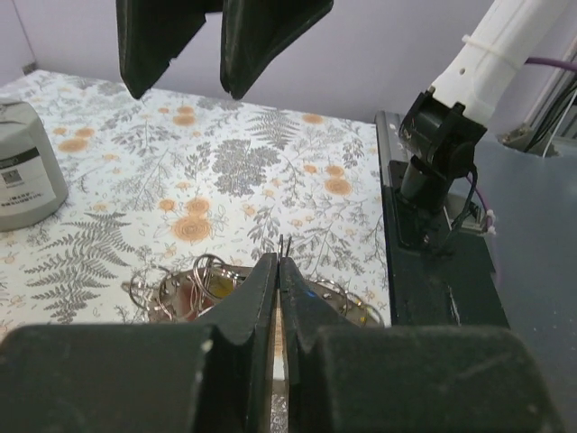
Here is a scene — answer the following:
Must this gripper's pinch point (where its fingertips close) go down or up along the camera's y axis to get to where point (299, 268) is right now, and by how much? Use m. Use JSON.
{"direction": "down", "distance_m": 0.036}

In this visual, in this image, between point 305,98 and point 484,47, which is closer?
point 484,47

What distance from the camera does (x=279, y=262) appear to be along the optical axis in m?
0.133

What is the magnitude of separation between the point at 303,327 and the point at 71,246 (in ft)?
1.276

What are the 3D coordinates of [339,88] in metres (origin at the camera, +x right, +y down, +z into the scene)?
(0.115, -0.260, 0.701)

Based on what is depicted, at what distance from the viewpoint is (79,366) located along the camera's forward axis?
3.1 cm

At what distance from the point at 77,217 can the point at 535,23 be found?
1.755ft

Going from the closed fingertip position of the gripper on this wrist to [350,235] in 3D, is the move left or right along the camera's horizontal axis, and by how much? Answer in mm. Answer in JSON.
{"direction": "right", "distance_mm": 87}

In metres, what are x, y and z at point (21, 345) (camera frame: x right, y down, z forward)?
(-0.025, 0.012, 0.033)

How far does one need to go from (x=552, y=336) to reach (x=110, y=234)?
1.598 feet

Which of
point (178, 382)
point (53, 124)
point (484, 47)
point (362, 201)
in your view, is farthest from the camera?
point (53, 124)

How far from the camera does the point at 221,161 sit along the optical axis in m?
0.539

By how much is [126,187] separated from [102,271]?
145 mm

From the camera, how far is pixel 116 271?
0.365 metres

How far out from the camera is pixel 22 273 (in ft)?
1.155

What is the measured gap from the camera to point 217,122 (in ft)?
2.078

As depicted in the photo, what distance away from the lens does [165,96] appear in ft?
2.278

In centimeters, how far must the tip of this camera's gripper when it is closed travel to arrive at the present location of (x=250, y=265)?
24.6

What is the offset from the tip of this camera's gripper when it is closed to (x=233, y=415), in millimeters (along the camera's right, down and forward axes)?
(-5, 7, -105)

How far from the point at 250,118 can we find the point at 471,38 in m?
0.384

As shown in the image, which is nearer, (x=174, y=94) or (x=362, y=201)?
(x=362, y=201)

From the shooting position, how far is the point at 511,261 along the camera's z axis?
1.431ft

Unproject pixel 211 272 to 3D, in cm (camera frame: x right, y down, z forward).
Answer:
(-7.3, 5.5, 36.8)

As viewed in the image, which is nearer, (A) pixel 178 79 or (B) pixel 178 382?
(B) pixel 178 382

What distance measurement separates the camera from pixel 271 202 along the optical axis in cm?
47.7

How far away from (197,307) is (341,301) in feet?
0.470

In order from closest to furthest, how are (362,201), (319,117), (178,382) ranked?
1. (178,382)
2. (362,201)
3. (319,117)
